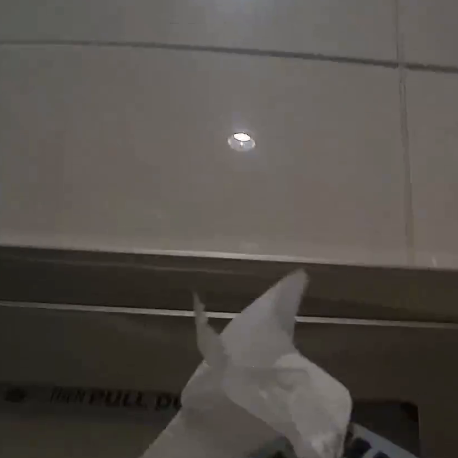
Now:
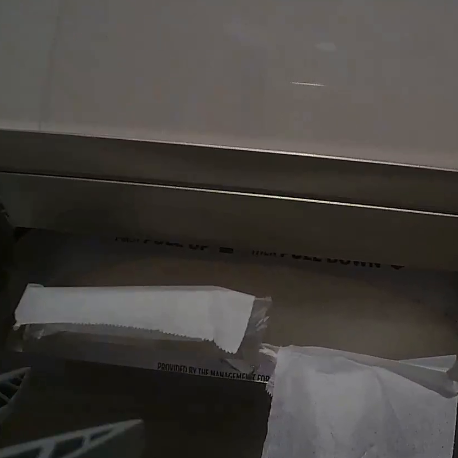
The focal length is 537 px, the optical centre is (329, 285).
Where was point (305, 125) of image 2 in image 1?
[118, 216]
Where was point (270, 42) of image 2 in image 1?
[82, 125]
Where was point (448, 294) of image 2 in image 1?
hidden
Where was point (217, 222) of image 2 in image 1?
out of view
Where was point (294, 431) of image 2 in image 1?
out of view
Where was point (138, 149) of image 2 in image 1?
out of view
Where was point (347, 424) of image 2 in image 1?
out of view
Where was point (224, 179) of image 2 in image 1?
out of view
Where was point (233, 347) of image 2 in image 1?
out of view
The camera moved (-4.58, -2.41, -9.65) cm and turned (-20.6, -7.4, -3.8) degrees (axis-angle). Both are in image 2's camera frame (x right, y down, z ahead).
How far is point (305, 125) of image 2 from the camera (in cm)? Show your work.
In image 1: (118, 216)
Lens distortion: small
Without the rotation = (118, 216) rotated by (20.6, 7.4, 3.8) degrees = (187, -5)
Shift in y = -5 − 125 = -130 px
Pixels from centre = -5 − 285 = -290 px
Depth = (focal length × move down − pixels from centre × move ahead) ÷ shift = (537 × (-2.41) − (-290) × (-9.65)) ÷ (-130) = (-1294.17 − 2798.5) ÷ (-130) = -4092.67 ÷ (-130) = 31.5 cm
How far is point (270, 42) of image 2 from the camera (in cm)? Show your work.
In image 1: (82, 125)
Lens distortion: too large to triangulate
Depth ≈ 31.7 cm
